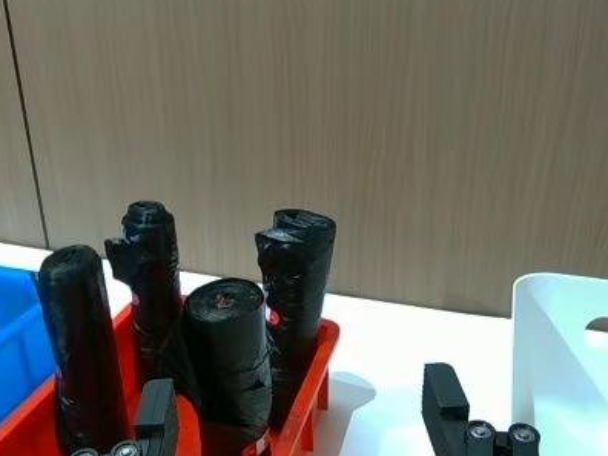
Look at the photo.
Check whether the distance from the camera to the point at <576, 393> exceeds 1000 millimeters.
no
Is the gap between the camera and the point at <72, 277> smaller than 200 millimeters?
no
Pick the nearer of the point at <5, 246> and the point at <498, 289>.
the point at <498, 289>
Where along the depth axis is the point at <493, 208>, counting from the camera?
578 millimeters
The point at <72, 277> is how far from the point at <498, 289>?
416 millimeters
How far does the point at <22, 126> lie from the point of view of this shot?
696 millimeters
How far from the camera would you say the point at <364, 326> is?
608 millimeters
